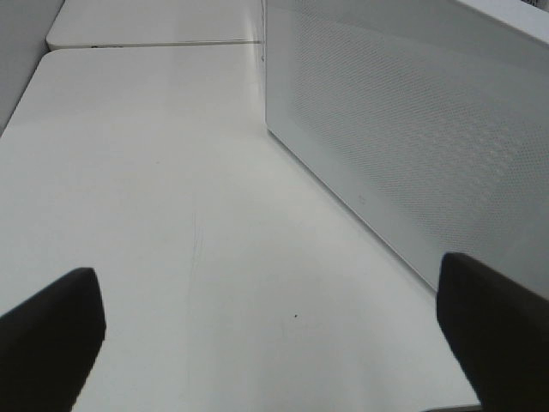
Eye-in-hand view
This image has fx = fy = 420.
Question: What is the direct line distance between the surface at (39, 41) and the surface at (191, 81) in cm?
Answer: The surface at (39, 41) and the surface at (191, 81) are 26.6 centimeters apart.

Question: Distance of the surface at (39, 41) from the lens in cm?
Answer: Measured from the camera, the surface at (39, 41) is 68.2 centimeters away.

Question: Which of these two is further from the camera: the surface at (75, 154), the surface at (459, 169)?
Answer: Of the surface at (75, 154) and the surface at (459, 169), the more distant from the viewpoint is the surface at (75, 154).

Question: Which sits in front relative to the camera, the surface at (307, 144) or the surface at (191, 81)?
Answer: Comparing how far the surface at (307, 144) and the surface at (191, 81) are from the camera, the nearer is the surface at (307, 144).

